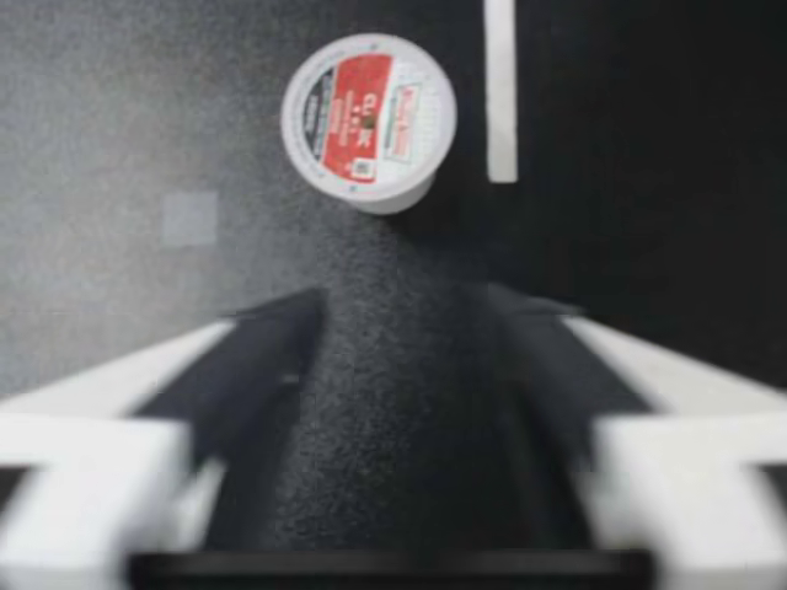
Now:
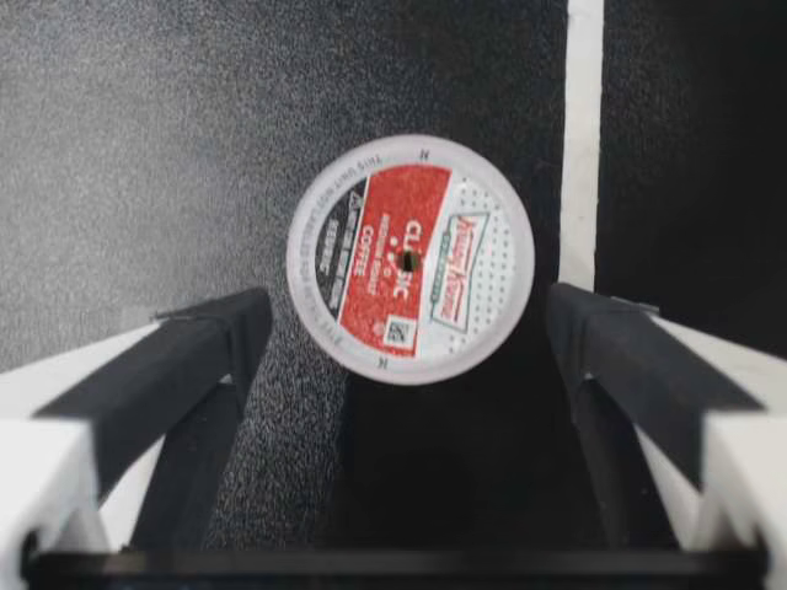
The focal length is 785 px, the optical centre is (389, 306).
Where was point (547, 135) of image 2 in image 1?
[474, 44]
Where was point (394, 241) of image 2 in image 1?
[356, 109]
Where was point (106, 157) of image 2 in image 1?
[146, 87]
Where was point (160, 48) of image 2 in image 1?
[181, 4]
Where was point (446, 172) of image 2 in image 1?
[390, 57]
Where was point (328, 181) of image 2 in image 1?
[308, 70]
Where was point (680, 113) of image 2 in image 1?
[573, 20]
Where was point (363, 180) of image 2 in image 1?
[332, 67]
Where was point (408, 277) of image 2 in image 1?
[368, 132]
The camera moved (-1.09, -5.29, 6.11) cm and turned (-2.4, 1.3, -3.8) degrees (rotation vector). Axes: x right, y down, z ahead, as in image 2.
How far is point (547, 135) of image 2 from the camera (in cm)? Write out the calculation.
Match in image 1: (474, 44)
Lens distortion: small
Corrected for the turn = (474, 44) rotated by (2.4, -1.3, 3.8) degrees = (476, 13)
Shift in y = 13 - 135 = -122 px
Pixels from centre = 13 - 306 = -293 px
Depth = (focal length * move down - pixels from centre * move ahead) / shift = (785 * (-5.29) - (-293) * 6.11) / (-122) = (-4152.65 - (-1790.23)) / (-122) = -2362.42 / (-122) = 19.4 cm
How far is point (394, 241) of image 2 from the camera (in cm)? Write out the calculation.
Match in image 1: (356, 109)
Lens distortion: small
Corrected for the turn = (356, 109) rotated by (2.4, -1.3, 3.8) degrees = (352, 71)
Shift in y = 71 - 241 = -170 px
Pixels from centre = 71 - 306 = -235 px
Depth = (focal length * move down - pixels from centre * move ahead) / shift = (785 * (-5.29) - (-235) * 6.11) / (-170) = (-4152.65 - (-1435.85)) / (-170) = -2716.8 / (-170) = 16.0 cm
